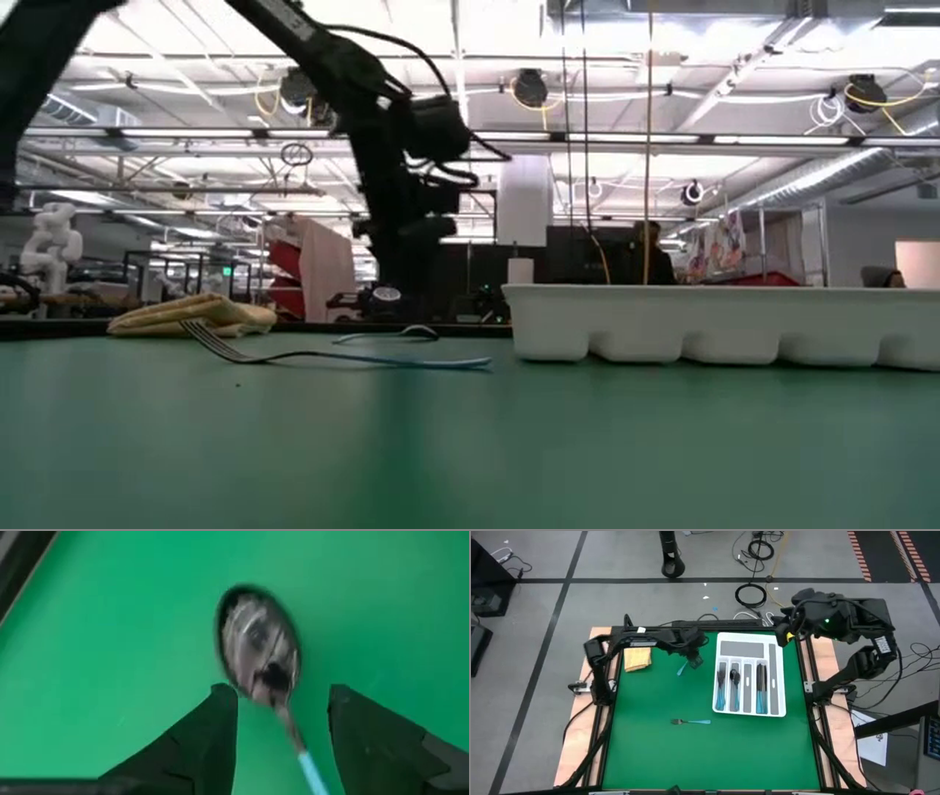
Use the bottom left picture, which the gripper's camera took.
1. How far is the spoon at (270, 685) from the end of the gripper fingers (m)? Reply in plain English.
From the fingertips, the distance to the spoon at (270, 685) comes to 0.048 meters.
